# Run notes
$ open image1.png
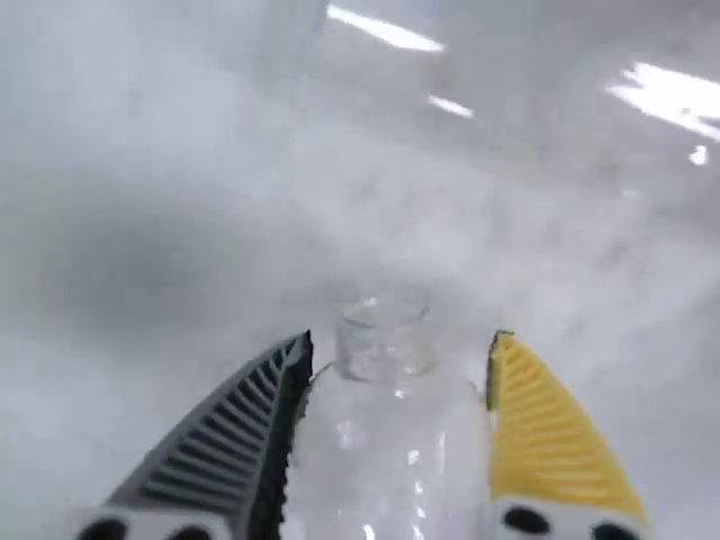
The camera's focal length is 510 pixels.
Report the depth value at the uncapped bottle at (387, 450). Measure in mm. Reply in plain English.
From the lens, the uncapped bottle at (387, 450) is about 101mm away.
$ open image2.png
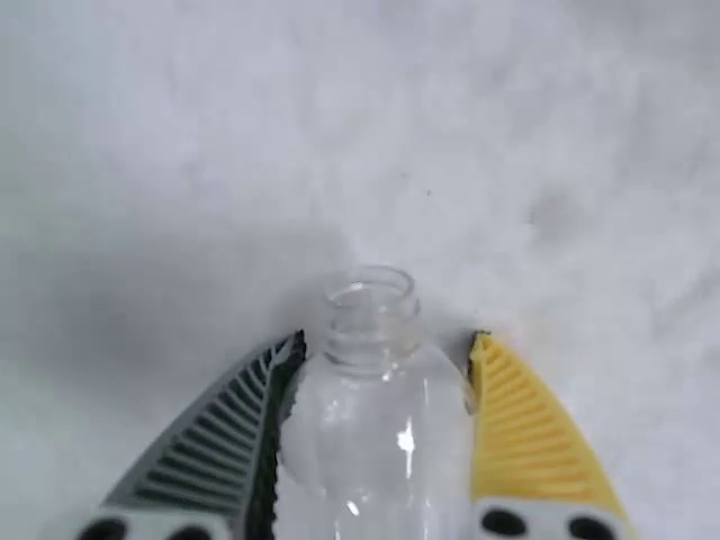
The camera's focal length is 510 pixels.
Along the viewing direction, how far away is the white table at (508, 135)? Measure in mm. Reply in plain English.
The white table at (508, 135) lies at roughly 109mm from the camera.
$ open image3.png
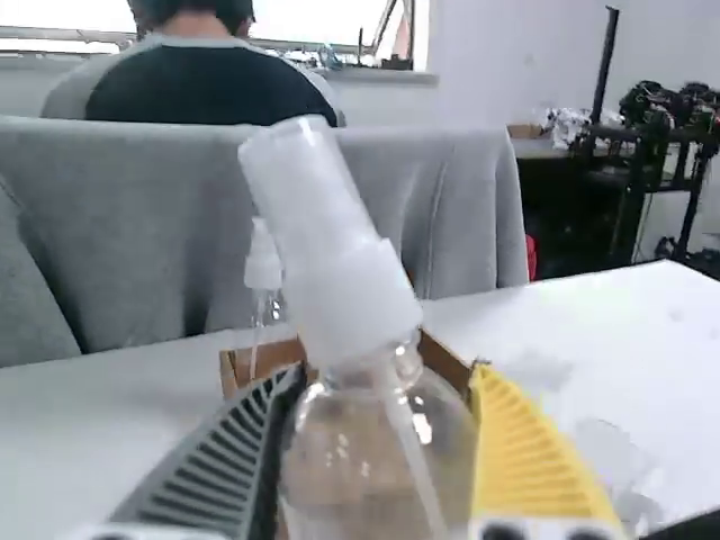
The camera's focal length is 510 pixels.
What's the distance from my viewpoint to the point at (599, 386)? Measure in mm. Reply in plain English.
The distance between the camera and the point at (599, 386) comes out to 403mm.
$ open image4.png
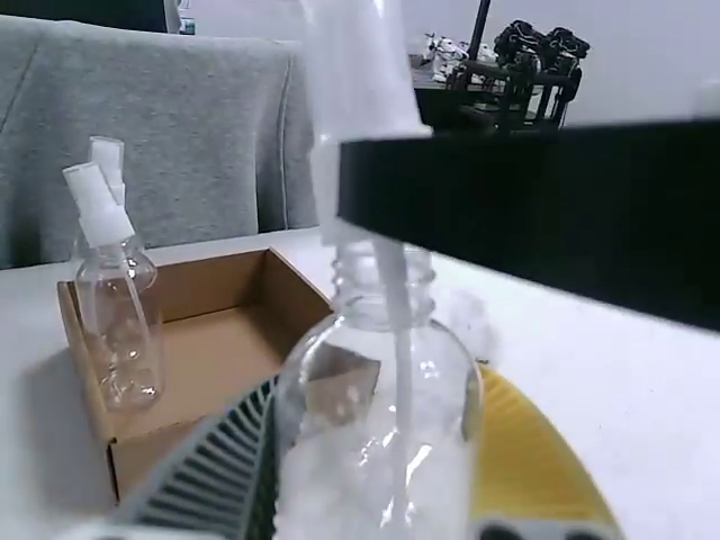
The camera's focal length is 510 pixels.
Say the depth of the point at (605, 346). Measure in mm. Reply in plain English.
The depth of the point at (605, 346) is 441mm.
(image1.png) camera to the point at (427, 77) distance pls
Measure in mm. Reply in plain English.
The estimated depth of the point at (427, 77) from the camera is 104mm.
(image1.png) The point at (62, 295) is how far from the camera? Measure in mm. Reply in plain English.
The range from the camera to the point at (62, 295) is 124mm.
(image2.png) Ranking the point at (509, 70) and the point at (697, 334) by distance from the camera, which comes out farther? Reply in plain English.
Of the point at (509, 70) and the point at (697, 334), the more remote from the camera is the point at (697, 334).
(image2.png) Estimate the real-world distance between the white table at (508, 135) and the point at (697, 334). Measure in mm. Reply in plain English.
The vector from the white table at (508, 135) to the point at (697, 334) has a length of 70mm.
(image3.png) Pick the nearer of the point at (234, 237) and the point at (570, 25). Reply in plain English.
From the camera's viewpoint, the closer of the point at (234, 237) and the point at (570, 25) is the point at (234, 237).
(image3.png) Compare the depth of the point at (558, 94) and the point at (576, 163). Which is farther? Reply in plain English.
Between the point at (558, 94) and the point at (576, 163), the one lying at greater depth is the point at (558, 94).
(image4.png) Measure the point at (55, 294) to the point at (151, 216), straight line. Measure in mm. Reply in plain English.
A straight line from the point at (55, 294) to the point at (151, 216) would be 102mm long.
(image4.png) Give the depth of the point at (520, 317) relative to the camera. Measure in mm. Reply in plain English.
Judging by eye, the point at (520, 317) is 471mm from the camera.
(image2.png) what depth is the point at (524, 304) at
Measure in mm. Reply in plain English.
Relative to the camera, the point at (524, 304) sits at a depth of 123mm.
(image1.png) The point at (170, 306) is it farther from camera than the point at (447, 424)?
Yes.
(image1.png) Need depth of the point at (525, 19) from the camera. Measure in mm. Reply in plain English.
From the lens, the point at (525, 19) is about 100mm away.
